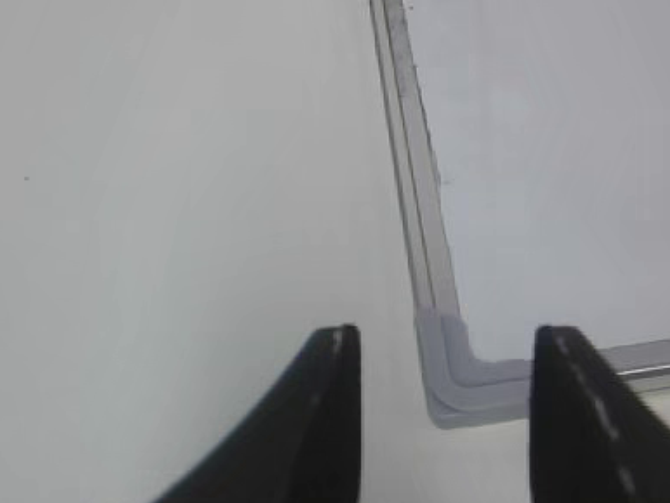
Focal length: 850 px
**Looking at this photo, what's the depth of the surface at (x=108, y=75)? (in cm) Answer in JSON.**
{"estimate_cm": 48.9}

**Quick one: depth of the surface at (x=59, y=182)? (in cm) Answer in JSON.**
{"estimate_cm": 45.1}

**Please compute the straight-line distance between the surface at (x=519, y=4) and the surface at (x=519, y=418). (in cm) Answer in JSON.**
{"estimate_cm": 23.8}

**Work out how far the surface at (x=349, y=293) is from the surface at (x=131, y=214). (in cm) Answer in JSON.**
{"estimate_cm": 12.2}

